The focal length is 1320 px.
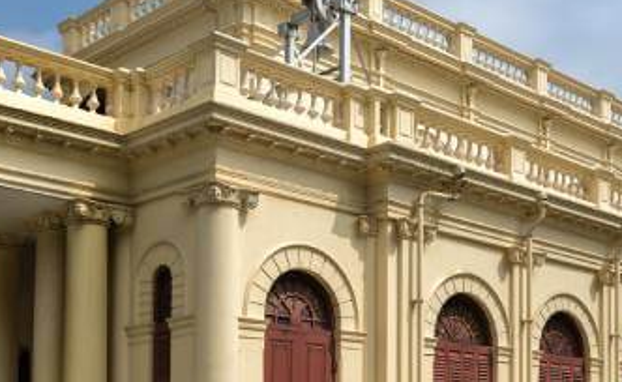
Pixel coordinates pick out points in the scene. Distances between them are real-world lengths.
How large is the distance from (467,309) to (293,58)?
5.37m

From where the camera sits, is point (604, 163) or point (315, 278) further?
point (604, 163)

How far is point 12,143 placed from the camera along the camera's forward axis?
19155 mm

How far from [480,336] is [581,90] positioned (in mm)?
10502

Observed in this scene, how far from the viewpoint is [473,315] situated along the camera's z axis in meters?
23.4

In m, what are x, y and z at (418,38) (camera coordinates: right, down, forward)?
(2.23, -3.15, 27.26)

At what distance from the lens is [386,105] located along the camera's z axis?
71.7ft

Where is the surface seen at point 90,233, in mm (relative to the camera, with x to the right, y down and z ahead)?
(-3345, 639, 20239)

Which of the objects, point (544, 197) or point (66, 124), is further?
point (544, 197)

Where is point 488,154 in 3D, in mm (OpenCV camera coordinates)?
(3198, -660, 23847)

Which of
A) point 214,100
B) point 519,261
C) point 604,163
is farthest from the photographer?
point 604,163

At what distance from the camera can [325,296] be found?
20820mm

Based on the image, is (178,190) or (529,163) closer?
(178,190)

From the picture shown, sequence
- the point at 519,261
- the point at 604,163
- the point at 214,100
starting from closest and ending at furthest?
the point at 214,100, the point at 519,261, the point at 604,163

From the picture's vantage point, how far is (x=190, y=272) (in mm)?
19229

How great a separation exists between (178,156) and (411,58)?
8361 millimetres

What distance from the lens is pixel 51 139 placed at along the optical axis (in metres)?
19.5

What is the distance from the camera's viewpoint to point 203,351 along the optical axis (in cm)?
1856

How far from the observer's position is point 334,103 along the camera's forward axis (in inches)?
844

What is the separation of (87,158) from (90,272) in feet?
5.69

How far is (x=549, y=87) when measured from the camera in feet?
102

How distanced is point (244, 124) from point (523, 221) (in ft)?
23.6

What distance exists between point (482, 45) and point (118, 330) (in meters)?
12.1
